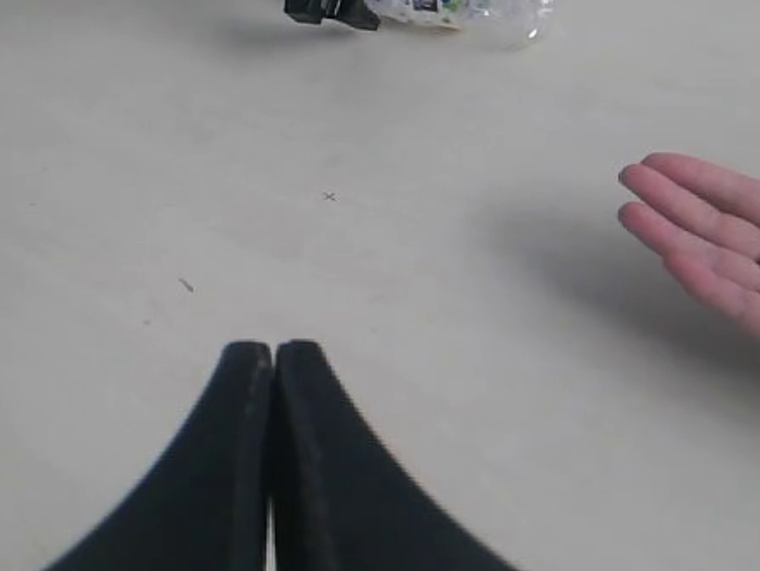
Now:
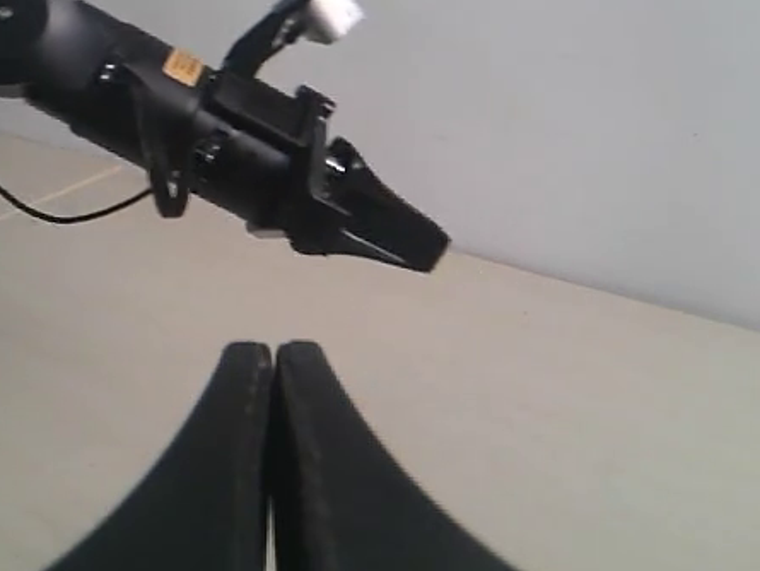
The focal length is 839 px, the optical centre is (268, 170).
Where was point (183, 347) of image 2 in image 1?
[118, 36]
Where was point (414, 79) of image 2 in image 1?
out of view
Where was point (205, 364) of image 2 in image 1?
[144, 51]
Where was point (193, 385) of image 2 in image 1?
[134, 75]
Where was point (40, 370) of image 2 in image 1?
out of view
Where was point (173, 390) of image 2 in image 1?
[113, 83]
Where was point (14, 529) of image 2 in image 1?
out of view
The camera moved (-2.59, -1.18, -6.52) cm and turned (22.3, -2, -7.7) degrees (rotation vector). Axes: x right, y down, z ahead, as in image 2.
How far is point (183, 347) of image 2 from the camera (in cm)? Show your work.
In image 1: (118, 36)
Lens distortion: small
Corrected for the turn = (118, 36) rotated by (-22.3, 2, 7.7) degrees = (144, 349)
Disparity in x = 144 - 183 = -39 px
Pixels from centre = 144 - 268 = -124 px
Depth = (focal length * move right - pixels from centre * move ahead) / disparity = (839 * (-2.59) - (-124) * (-6.52)) / (-39) = (-2173.01 - 808.48) / (-39) = -2981.49 / (-39) = 76.4 cm
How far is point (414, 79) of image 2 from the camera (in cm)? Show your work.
In image 1: out of view, so can't triangulate
Depth by eye ~ 81.0 cm
